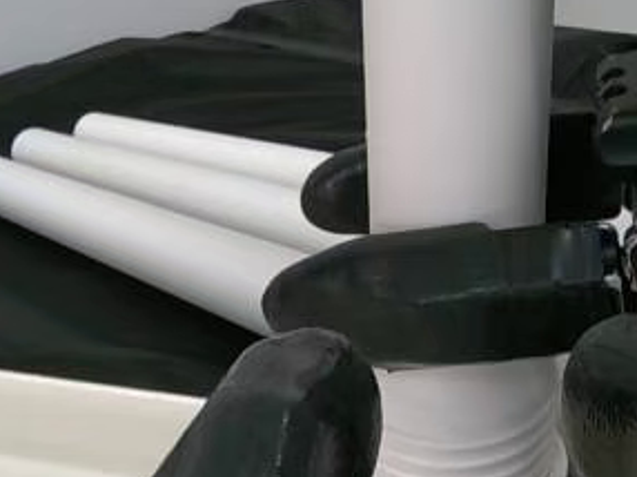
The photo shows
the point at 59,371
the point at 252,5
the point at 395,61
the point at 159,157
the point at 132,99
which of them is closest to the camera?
the point at 395,61

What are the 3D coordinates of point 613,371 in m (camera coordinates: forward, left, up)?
(0.086, -0.029, -0.013)

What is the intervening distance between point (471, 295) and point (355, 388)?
0.239 ft

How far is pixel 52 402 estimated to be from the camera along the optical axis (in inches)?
10.33

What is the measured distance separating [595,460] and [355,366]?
0.03 meters

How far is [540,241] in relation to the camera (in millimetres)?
161

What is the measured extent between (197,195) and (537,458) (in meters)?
0.21

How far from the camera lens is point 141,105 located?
52.3 cm

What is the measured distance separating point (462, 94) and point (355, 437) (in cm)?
9.3

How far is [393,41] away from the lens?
169 millimetres

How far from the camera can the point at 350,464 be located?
8.8 centimetres

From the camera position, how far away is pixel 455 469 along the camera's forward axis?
191 millimetres

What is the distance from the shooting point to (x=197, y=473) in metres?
0.07

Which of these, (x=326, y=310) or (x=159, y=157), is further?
(x=159, y=157)

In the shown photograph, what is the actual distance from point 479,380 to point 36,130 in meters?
0.34

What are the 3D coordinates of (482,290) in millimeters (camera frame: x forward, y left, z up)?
(160, -29, -9)

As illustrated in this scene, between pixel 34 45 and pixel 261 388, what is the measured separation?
23.69 inches

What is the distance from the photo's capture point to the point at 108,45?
63.6 centimetres

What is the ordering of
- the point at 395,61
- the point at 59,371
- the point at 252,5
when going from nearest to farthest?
the point at 395,61 < the point at 59,371 < the point at 252,5

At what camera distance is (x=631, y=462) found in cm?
7.9

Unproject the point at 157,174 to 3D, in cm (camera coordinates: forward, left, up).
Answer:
(39.4, 6.7, 2.6)

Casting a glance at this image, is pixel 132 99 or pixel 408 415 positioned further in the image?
pixel 132 99

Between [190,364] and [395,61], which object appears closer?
[395,61]
